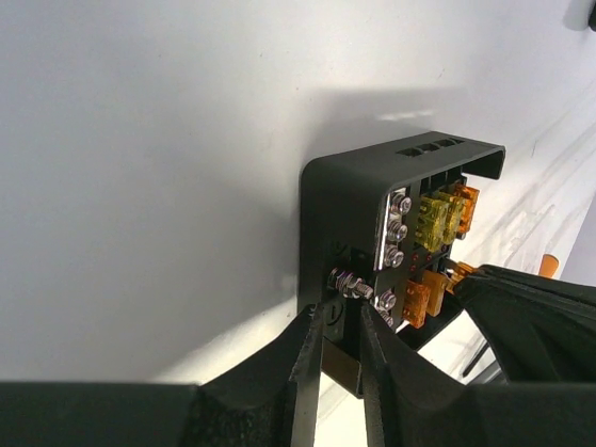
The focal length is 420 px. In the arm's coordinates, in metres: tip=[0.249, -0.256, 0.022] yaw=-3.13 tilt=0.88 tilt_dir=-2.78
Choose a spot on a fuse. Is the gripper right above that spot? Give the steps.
Fuse: pixel (416, 303)
Where the gripper would land: (324, 308)
Gap right in the image ≈ 0.031 m
Gap up in the image ≈ -0.007 m
Image right, in the arm's axes = (cos(yaw), sin(yaw)) = (cos(-3.13), sin(-3.13)) = (-1.000, -0.012)
Image up, in the arm's axes = (-sin(yaw), cos(yaw)) = (0.012, -1.000)
Move = gap right × image right + gap up × image up = 0.031 × (-1.000, -0.012) + (-0.007) × (0.012, -1.000) = (-0.031, 0.007) m
New position = tip + move = (0.249, -0.256) + (-0.031, 0.007) = (0.218, -0.249) m
Length of the move = √((-0.031)² + 0.007²) = 0.032 m
Lined up (within 0.02 m)? 0.032 ≥ 0.02, so no
